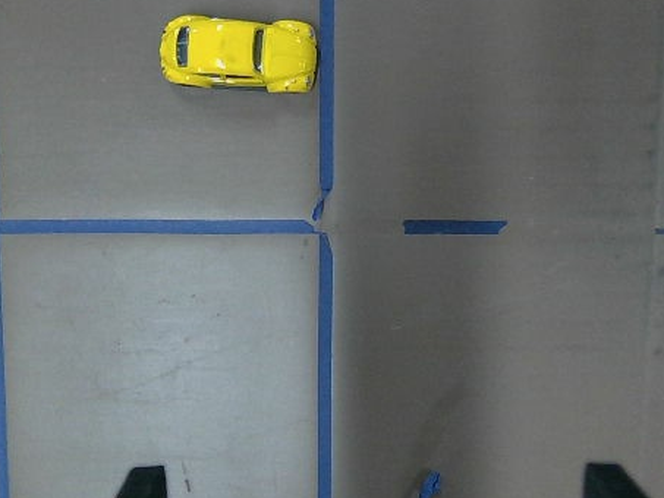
What's the z-distance of the spot at 377,134 from the camera?
48.5cm
Estimate the camera's range to the spot at 71,383.
50.6cm
I want to know how far the spot at 318,216 is from the camera.
49.1cm
If you stretched a string from the spot at 377,134 straight to the spot at 213,125, how long would it be?
11.8cm
For the log: distance between the spot at 224,489 and the spot at 318,216?
21.9cm
Estimate the camera's range to the spot at 32,321.
50.0cm
Depth reading at the spot at 224,489?
51.8cm
